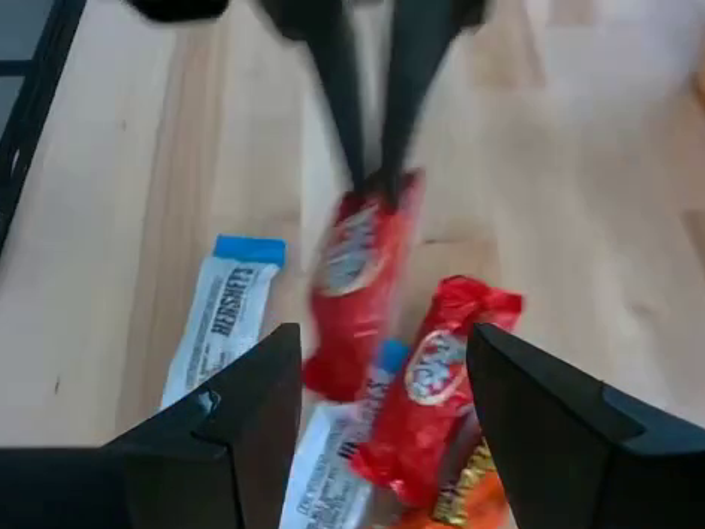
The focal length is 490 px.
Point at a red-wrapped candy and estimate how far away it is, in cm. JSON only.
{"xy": [395, 461], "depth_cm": 16.2}
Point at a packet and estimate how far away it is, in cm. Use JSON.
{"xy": [372, 232], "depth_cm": 13.7}
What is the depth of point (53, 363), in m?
0.201
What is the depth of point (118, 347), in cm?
20.3
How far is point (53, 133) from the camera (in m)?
0.257
